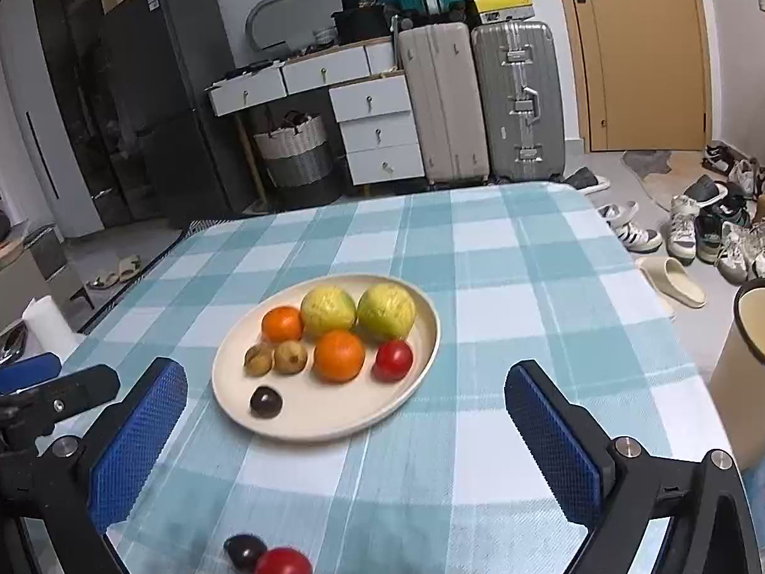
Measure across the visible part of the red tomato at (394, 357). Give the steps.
Physical size ≈ 3.2 cm
Opposite edges: (388, 381), (399, 340)
Size in pixels = √((399 − 388)² + (381 − 340)²) = 42 px
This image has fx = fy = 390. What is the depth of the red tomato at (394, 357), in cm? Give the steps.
Depth = focal length × physical size / size in pixels = 390 × 3.2 / 42 = 29.7 cm
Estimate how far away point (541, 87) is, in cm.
135.9
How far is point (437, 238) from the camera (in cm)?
48.2
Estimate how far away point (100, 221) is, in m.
2.69
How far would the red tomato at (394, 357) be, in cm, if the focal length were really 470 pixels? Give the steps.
Depth = focal length × physical size / size in pixels = 470 × 3.2 / 42 = 35.8 cm
